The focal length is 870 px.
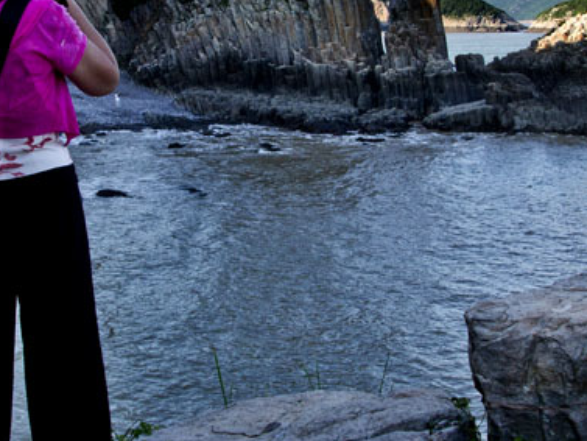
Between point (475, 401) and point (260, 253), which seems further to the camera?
point (260, 253)

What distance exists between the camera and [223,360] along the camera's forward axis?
12440 millimetres

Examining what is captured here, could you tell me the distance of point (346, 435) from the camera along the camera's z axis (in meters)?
5.10

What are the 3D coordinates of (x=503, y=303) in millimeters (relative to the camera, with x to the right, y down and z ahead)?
(1250, 486, 5386)

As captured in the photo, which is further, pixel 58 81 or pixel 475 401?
pixel 475 401

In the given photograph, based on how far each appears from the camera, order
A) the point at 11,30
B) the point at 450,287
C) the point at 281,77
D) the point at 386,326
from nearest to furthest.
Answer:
the point at 11,30
the point at 386,326
the point at 450,287
the point at 281,77

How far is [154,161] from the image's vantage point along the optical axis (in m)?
34.6

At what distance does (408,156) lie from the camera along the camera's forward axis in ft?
124

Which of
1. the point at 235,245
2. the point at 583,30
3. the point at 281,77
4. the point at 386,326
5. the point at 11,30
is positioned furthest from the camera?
the point at 583,30

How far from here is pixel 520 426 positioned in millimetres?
4702

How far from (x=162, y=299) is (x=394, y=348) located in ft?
14.8

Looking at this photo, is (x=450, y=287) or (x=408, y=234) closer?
(x=450, y=287)

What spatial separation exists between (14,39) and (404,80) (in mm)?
50335

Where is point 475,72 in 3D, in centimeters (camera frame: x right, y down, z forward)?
(1070, -882, 5218)

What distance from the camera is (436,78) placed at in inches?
2054

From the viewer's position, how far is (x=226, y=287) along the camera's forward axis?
16.5 metres

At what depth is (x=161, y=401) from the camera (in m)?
10.7

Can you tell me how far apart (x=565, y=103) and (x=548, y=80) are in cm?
322

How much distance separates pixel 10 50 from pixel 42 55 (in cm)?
12

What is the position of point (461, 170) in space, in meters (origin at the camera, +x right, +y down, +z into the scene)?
(6.37, -1.95, 33.91)

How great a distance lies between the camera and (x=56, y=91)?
3.27m

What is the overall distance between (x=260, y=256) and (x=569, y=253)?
699 centimetres

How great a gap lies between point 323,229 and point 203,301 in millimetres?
7640
